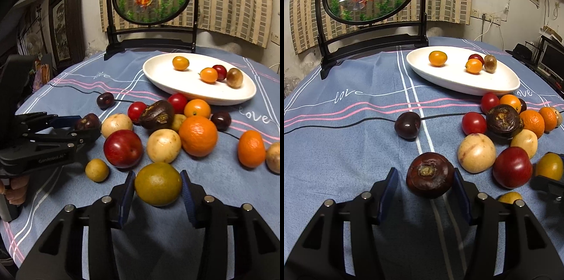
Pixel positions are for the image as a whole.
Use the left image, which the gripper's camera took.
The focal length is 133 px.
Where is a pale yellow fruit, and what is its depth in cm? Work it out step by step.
Pixel: (163, 145)
Edge pixels: (146, 144), (181, 147)
Size in the image = sqrt((181 - 146)^2 + (147 - 144)^2) = 35 px
Physical size: about 3.6 cm
Distance = focal length * physical size / size in the image = 133 * 3.6 / 35 = 13.7 cm
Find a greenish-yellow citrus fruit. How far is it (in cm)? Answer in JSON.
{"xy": [158, 183], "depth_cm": 9.5}
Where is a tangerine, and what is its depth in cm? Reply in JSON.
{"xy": [251, 148], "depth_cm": 11.7}
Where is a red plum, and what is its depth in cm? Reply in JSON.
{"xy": [123, 148], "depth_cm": 12.0}
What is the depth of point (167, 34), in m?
0.842
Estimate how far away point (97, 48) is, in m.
1.121
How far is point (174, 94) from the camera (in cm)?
18.7
